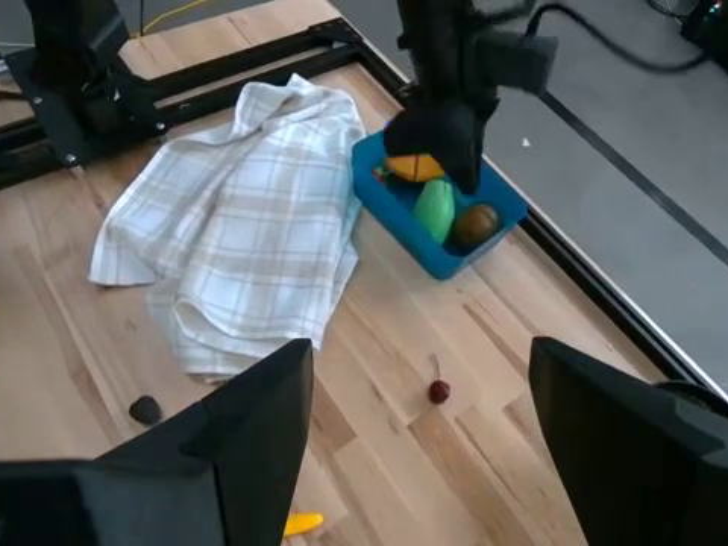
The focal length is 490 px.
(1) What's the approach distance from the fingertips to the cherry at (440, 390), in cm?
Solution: 31 cm.
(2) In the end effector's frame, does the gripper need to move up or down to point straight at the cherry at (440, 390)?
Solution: Down.
